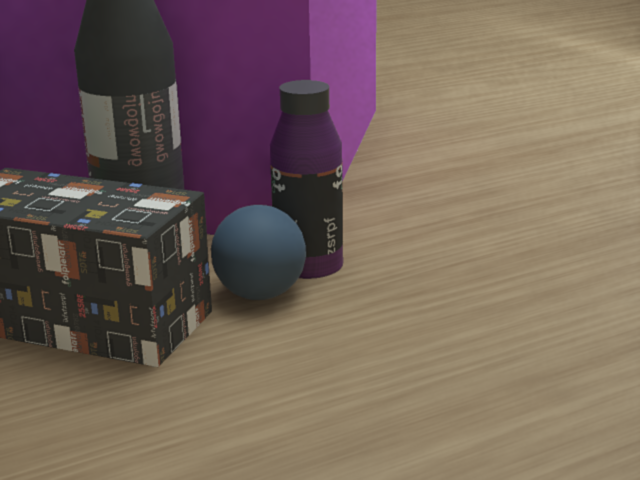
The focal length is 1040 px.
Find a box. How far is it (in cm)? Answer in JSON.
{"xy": [101, 265], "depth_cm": 54.1}
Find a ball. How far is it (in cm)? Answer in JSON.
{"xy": [258, 252], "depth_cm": 59.1}
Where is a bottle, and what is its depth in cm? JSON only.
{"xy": [309, 174], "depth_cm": 62.2}
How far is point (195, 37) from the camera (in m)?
0.659
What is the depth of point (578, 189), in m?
0.780
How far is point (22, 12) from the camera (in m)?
0.675
